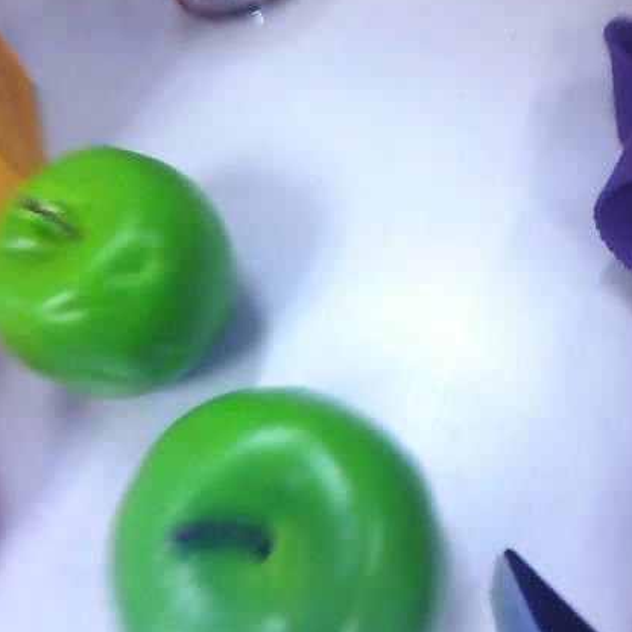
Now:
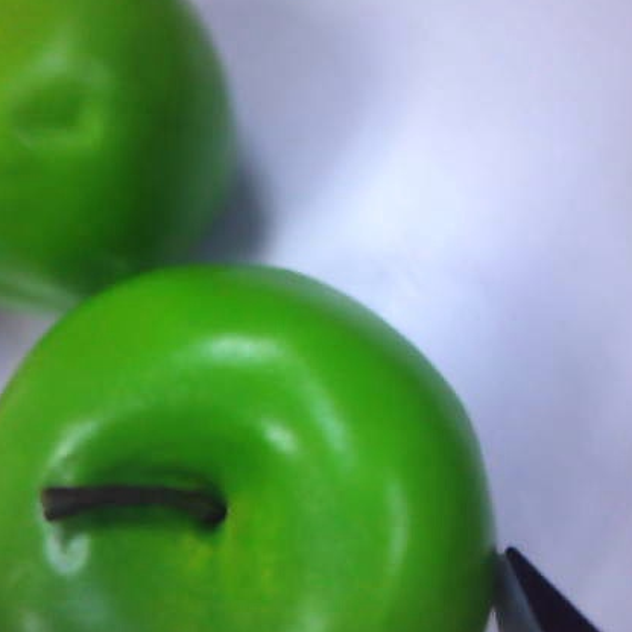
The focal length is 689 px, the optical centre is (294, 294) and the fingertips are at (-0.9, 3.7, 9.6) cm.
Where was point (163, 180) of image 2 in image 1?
[195, 294]
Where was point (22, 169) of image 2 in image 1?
[112, 298]
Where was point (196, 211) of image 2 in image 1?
[216, 314]
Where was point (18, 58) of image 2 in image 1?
[105, 236]
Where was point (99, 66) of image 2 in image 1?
[152, 233]
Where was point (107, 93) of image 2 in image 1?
[158, 248]
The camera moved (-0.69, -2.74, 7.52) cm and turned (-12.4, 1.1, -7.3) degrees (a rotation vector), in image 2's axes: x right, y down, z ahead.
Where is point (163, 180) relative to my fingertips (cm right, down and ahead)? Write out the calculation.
Same point in image 1: (195, 294)
Lens distortion: small
Corrected for the turn = (195, 294) rotated by (12.4, -1.1, 7.3) degrees = (189, 129)
Disparity in y = 129 − 180 = -51 px
Pixels from centre = 129 − 294 = -165 px
Depth = (focal length × move down − pixels from centre × move ahead) ÷ disparity = (689 × (-2.74) − (-165) × 7.52) ÷ (-51) = (-1887.86 − (-1240.8)) ÷ (-51) = -647.06 ÷ (-51) = 12.7 cm
Right of the camera = (x − centre x) × depth ÷ focal length = (163 − 294) × 12.7 ÷ 689 = -2.4 cm
Down from the camera = (y − centre y) × depth ÷ focal length = (180 − 294) × 12.7 ÷ 689 = -2.1 cm
Offset = (right, down, depth) − fingertips = (-2.4, -2.1, 12.7) − (-0.9, 3.7, 9.6) = (-1.5, -5.8, 3.1) cm
Between the fingers? no
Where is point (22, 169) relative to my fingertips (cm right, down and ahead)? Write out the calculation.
Same point in image 1: (112, 298)
Lens distortion: small
Corrected for the turn = (112, 298) rotated by (12.4, -1.1, 7.3) degrees = (103, 122)
Disparity in x = 103 − 22 = 81 px
Pixels from centre = 103 − 294 = -191 px
Depth = (focal length × move right − pixels from centre × move ahead) ÷ disparity = (689 × (-0.69) − (-191) × 7.52) ÷ 81 = (-475.41 − (-1436.32)) ÷ 81 = 960.91 ÷ 81 = 11.9 cm
Right of the camera = (x − centre x) × depth ÷ focal length = (22 − 294) × 11.9 ÷ 689 = -4.7 cm
Down from the camera = (y − centre y) × depth ÷ focal length = (169 − 294) × 11.9 ÷ 689 = -2.2 cm
Offset = (right, down, depth) − fingertips = (-4.7, -2.2, 11.9) − (-0.9, 3.7, 9.6) = (-3.8, -5.9, 2.3) cm
Between the fingers? no
